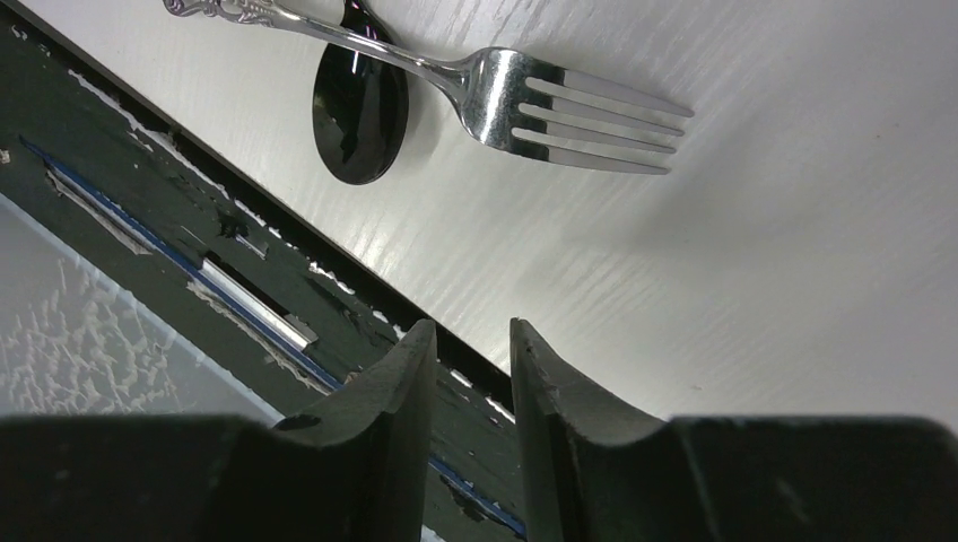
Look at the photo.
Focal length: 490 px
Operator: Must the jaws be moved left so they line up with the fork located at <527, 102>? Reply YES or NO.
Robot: NO.
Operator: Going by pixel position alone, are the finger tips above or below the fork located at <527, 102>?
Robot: Below.
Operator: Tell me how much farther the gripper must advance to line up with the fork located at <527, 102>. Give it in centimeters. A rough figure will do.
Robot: 5 cm.
